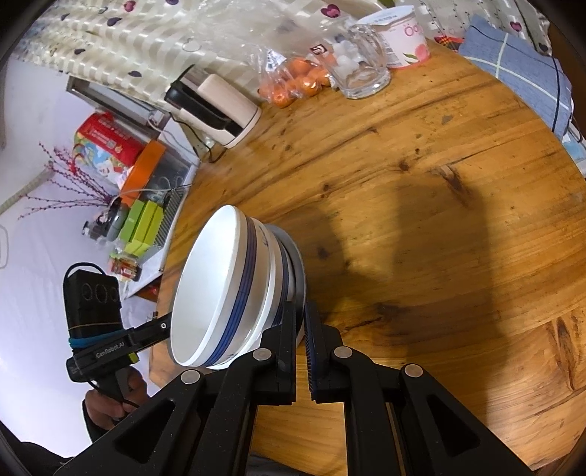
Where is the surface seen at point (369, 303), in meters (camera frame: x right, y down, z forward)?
(0.058, 0.049, 0.161)

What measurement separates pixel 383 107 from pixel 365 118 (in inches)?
1.18

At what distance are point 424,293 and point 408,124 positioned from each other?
0.178 meters

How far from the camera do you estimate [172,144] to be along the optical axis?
77.9 centimetres

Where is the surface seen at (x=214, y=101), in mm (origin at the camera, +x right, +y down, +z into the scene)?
(-183, -324, 447)

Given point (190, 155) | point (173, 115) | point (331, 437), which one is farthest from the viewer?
point (190, 155)

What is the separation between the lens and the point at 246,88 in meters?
0.540

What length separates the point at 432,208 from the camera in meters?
0.155

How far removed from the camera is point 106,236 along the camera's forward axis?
61.8 cm

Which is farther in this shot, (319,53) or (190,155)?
(190,155)

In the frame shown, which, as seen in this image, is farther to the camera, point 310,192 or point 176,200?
point 176,200

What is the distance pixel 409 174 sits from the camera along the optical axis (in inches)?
7.14

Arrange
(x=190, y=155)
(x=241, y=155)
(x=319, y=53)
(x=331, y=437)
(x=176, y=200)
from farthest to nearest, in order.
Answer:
1. (x=190, y=155)
2. (x=176, y=200)
3. (x=241, y=155)
4. (x=319, y=53)
5. (x=331, y=437)

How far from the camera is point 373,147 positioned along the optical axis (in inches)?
8.85

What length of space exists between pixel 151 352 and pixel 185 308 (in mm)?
431

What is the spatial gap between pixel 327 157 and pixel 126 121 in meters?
0.903

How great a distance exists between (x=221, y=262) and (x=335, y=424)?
159mm

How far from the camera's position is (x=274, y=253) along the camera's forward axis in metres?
0.126

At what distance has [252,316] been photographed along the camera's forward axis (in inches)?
4.39

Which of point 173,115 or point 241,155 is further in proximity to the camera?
point 173,115

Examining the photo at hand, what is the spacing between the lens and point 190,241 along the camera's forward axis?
0.471 metres

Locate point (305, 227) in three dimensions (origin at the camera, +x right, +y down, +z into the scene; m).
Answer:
(0.013, -0.011, 0.244)

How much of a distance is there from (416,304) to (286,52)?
1.590ft
